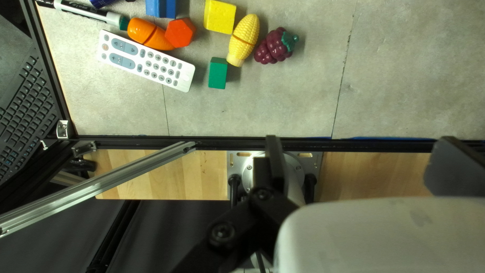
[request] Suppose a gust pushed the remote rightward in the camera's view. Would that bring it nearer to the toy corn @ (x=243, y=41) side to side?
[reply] Yes.
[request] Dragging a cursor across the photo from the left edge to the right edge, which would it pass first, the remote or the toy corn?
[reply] The remote.
